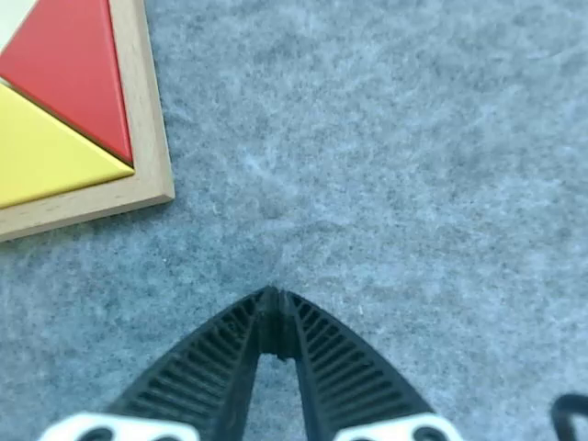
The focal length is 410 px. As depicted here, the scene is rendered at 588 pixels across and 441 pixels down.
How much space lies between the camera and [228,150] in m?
0.144

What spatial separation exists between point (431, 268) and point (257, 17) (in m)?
0.107

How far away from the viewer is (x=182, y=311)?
0.139 m

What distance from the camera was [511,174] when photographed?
5.15 inches

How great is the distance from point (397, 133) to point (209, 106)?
0.066 metres

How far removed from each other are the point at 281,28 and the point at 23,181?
0.103 metres

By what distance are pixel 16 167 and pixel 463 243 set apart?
0.151m

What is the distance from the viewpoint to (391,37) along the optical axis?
14.2 cm

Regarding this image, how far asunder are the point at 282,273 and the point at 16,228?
92 millimetres

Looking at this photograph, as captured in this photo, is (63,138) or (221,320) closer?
(221,320)

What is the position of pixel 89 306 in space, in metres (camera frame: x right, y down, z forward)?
(-0.074, 0.029, 0.143)

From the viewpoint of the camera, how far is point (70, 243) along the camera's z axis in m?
0.148

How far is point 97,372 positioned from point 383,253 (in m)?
0.103

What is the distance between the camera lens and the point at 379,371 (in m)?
0.093

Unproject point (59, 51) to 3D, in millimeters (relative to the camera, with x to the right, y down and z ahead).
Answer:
(-87, -60, 147)

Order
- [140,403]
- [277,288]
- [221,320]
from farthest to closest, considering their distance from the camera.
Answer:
[277,288], [221,320], [140,403]

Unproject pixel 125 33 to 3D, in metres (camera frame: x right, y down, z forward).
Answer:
(-0.063, -0.066, 0.146)

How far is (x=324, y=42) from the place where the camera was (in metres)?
0.145

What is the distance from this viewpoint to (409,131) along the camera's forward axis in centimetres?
13.7

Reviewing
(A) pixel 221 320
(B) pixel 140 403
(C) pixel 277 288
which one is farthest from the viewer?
(C) pixel 277 288

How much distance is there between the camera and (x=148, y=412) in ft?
0.265

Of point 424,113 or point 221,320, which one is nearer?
point 221,320

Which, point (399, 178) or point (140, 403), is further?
point (399, 178)
